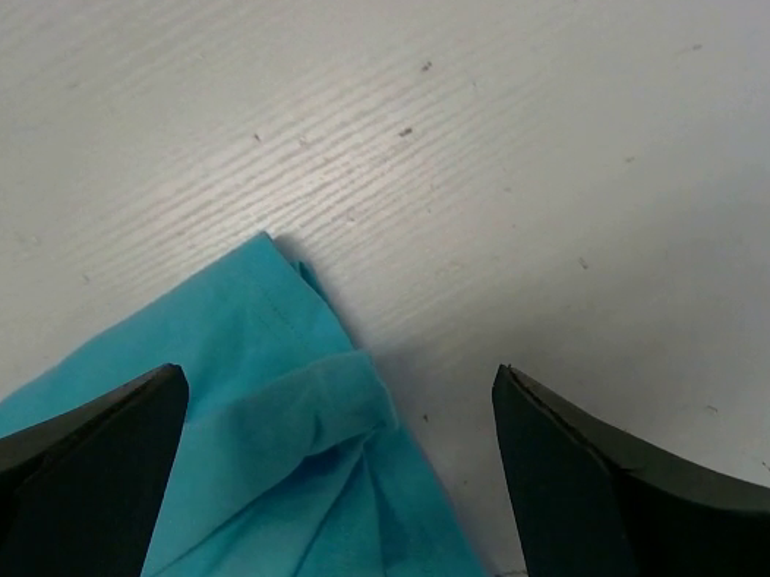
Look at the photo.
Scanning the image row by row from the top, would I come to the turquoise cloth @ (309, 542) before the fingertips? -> No
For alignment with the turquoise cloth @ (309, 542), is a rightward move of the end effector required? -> No
